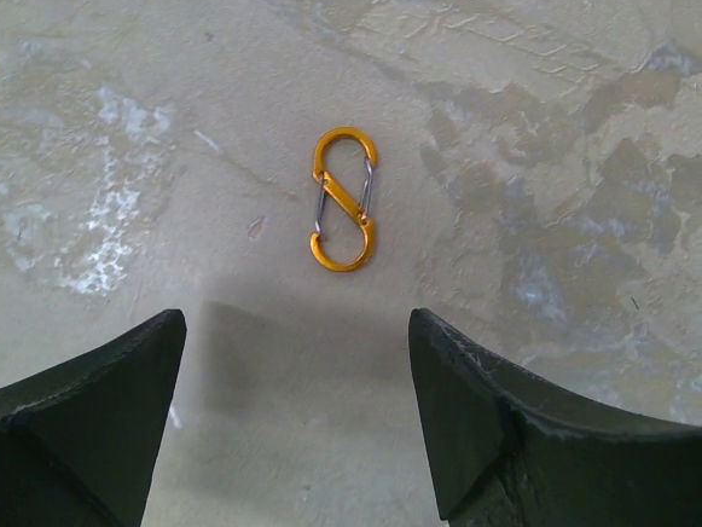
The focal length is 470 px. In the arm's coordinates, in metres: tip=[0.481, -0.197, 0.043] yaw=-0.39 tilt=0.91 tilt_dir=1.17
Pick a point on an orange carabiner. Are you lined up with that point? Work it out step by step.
Orange carabiner: at (357, 212)
Going straight down, the gripper lands at: (297, 315)
Offset right in the picture: about 0.021 m
Offset up in the picture: about 0.037 m
Picture right, in the arm's axes = (cos(yaw), sin(yaw)) = (cos(-0.39), sin(-0.39)) = (0.925, -0.380)
Picture up, in the arm's axes = (-sin(yaw), cos(yaw)) = (0.380, 0.925)
Move = offset right * picture right + offset up * picture up = 0.021 * (0.925, -0.380) + 0.037 * (0.380, 0.925) = (0.033, 0.026) m
New position = tip + move = (0.481, -0.197) + (0.033, 0.026) = (0.514, -0.171) m
Distance to move = sqrt(0.033^2 + 0.026^2) = 0.042 m
Lined up (within 0.02 m)? 0.042 >= 0.02, so no
